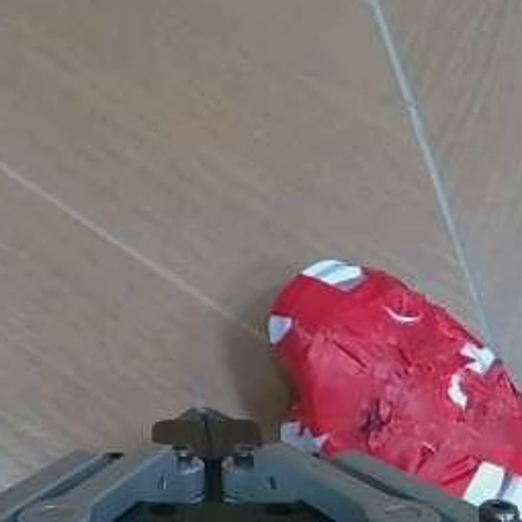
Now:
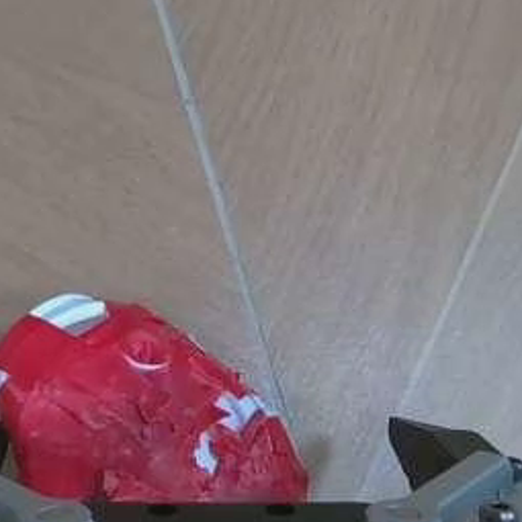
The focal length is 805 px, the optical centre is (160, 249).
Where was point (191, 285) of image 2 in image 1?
[418, 260]
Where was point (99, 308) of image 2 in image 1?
[356, 271]
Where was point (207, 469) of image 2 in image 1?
[460, 404]
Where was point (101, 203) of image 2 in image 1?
[339, 188]
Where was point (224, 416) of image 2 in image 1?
[469, 362]
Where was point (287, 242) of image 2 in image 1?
[499, 226]
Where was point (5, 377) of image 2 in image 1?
[290, 323]
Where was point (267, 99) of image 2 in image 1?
[477, 102]
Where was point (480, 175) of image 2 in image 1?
out of view
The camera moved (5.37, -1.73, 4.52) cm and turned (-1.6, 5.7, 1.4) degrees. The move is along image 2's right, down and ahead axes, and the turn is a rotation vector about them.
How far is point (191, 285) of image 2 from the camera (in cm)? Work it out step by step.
Same point in image 1: (418, 260)
Lens distortion: small
Without the rotation = (418, 260) rotated by (1.6, -5.7, -1.4) degrees = (332, 232)
Parallax in x = 332 - 191 = 141 px
Pixels from centre = 332 - 160 = 172 px
Depth = (focal length · move right - pixels from centre · move ahead) / parallax = (805 · 5.37 - 172 · 4.52) / 141 = (4322.85 - 777.44) / 141 = 3545.41 / 141 = 25.1 cm
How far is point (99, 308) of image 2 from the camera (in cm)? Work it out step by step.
Same point in image 1: (356, 271)
Lens distortion: small
Without the rotation = (356, 271) rotated by (1.6, -5.7, -1.4) degrees = (273, 245)
Parallax in x = 273 - 99 = 174 px
Pixels from centre = 273 - 160 = 113 px
Depth = (focal length · move right - pixels from centre · move ahead) / parallax = (805 · 5.37 - 113 · 4.52) / 174 = (4322.85 - 510.76) / 174 = 3812.09 / 174 = 21.9 cm
